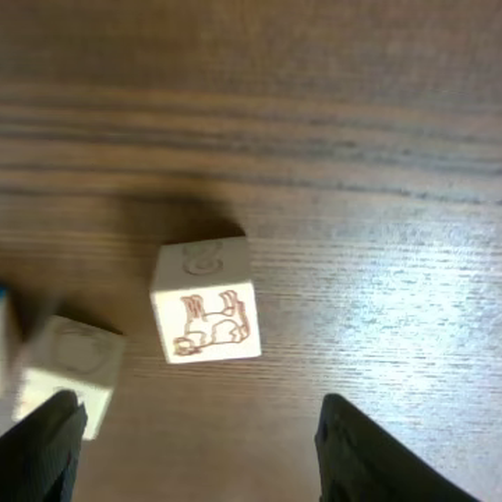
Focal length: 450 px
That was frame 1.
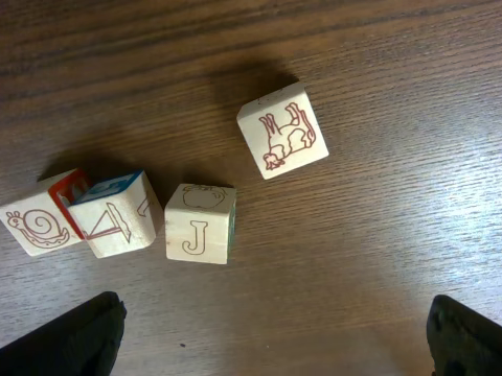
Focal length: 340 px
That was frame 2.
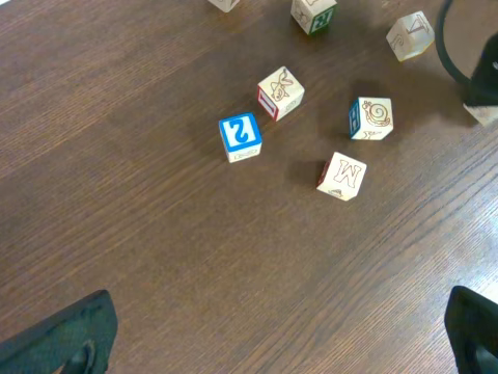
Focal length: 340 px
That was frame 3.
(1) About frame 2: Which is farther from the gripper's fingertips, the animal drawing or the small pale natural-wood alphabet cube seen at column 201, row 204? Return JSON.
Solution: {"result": "animal drawing"}
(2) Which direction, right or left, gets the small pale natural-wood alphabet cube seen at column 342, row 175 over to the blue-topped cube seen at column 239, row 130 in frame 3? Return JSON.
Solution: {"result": "left"}
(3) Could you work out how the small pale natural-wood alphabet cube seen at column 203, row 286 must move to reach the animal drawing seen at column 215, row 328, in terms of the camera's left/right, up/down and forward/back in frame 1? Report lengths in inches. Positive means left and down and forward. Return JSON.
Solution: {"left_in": -0.2, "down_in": 0.5, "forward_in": 0.3}
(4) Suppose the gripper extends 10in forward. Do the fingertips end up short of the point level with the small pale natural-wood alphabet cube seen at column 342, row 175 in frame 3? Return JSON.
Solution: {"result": false}
